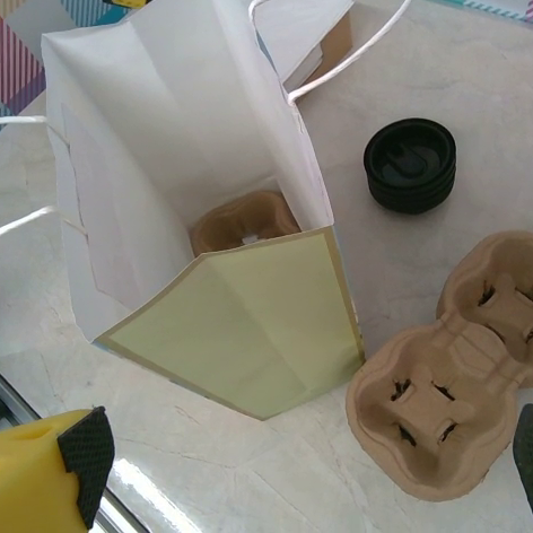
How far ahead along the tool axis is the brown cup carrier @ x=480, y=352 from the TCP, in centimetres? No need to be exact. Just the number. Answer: 19
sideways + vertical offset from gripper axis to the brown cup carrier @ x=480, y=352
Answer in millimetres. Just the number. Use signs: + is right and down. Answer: 123, 125
